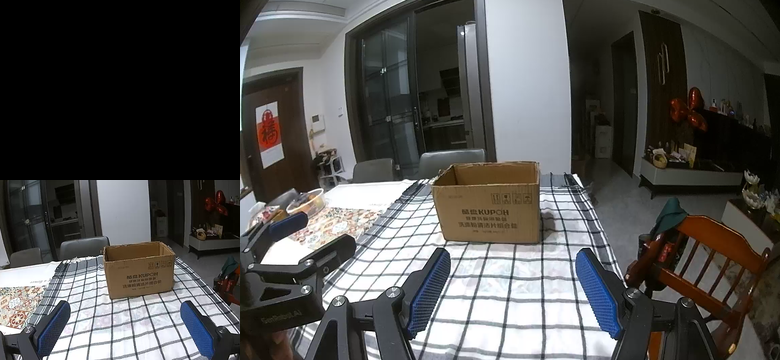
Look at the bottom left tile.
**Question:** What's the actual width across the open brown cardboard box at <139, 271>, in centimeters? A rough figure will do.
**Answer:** 23 centimeters.

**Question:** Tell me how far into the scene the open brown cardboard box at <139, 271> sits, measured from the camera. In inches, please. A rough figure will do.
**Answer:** 17 inches.

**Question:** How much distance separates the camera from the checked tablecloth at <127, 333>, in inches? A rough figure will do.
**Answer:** 13 inches.

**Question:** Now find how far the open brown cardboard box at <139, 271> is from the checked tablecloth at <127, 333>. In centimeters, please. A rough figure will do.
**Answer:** 19 centimeters.

